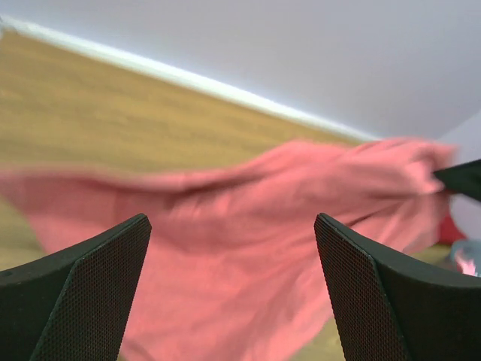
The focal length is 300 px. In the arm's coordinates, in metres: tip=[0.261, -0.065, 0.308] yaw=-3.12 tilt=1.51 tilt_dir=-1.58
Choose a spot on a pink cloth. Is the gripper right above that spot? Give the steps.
Pink cloth: at (231, 289)
Going straight down, the gripper lands at: (139, 322)
Gap right in the picture ≈ 0.125 m
Gap up in the picture ≈ 0.054 m
Picture right, in the arm's axes = (cos(yaw), sin(yaw)) = (cos(-3.12), sin(-3.12)) = (-1.000, -0.022)
Picture up, in the arm's axes = (-sin(yaw), cos(yaw)) = (0.022, -1.000)
Move = gap right × picture right + gap up × picture up = 0.125 × (-1.000, -0.022) + 0.054 × (0.022, -1.000) = (-0.124, -0.057) m
New position = tip + move = (0.261, -0.065) + (-0.124, -0.057) = (0.137, -0.122) m
Distance to move = √((-0.124)² + (-0.057)²) = 0.136 m
Lined up (within 0.02 m)? 0.136 ≥ 0.02, so no
